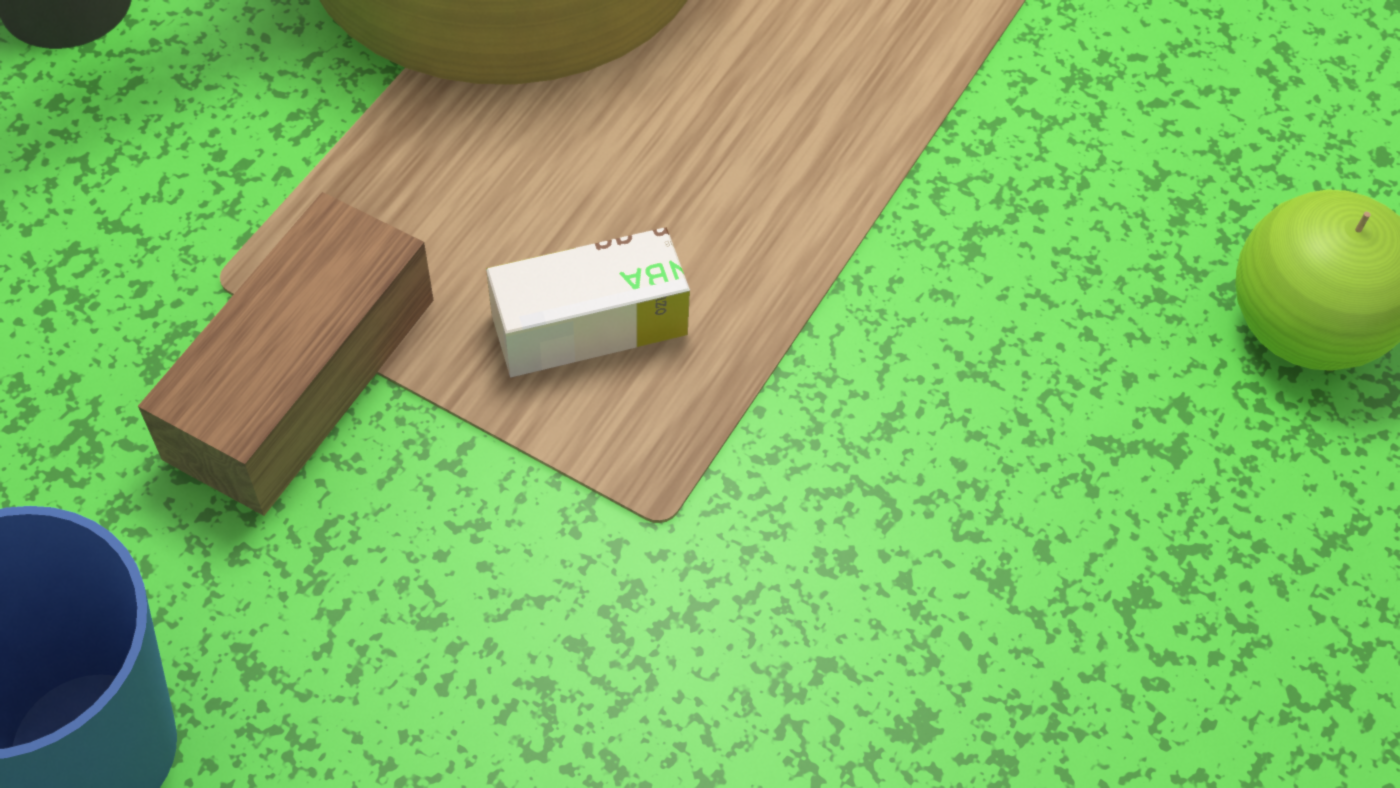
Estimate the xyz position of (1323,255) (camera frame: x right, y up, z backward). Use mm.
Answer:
(241, 54, -700)

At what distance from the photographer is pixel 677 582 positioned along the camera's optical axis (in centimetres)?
68.8

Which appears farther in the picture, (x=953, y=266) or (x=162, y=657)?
(x=953, y=266)

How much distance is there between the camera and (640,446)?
0.716 metres

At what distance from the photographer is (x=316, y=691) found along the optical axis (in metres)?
0.661

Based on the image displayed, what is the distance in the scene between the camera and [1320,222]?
0.706 m

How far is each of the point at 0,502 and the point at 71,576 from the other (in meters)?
0.110

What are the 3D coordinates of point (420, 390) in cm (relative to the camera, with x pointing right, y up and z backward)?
(-11.2, 0.1, -72.7)

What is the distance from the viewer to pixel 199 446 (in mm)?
671

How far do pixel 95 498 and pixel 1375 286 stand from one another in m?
0.501

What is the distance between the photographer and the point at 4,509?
579mm

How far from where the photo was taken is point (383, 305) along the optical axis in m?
0.707

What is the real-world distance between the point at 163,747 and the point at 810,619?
23.7 centimetres

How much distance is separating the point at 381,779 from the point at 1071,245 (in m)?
0.365

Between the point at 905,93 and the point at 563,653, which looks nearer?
the point at 563,653

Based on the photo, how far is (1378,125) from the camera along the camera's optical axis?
2.690 feet
